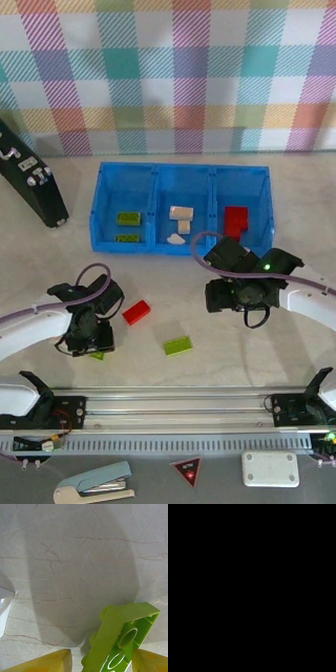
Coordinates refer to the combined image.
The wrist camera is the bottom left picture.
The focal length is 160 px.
Prompt: How far are the fingers' ends from the tilted lime green lego brick located at <112, 634>? Report lengths in centimetres. Round it.
Response: 3

